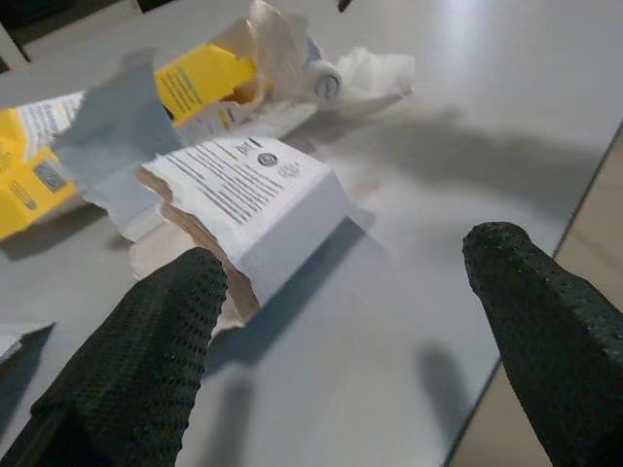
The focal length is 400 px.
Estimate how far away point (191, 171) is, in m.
0.181
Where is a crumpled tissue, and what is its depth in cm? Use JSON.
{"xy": [375, 70], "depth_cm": 30.8}
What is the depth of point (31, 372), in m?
0.191
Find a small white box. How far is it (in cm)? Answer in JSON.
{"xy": [247, 200], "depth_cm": 17.8}
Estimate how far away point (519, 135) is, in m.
0.260
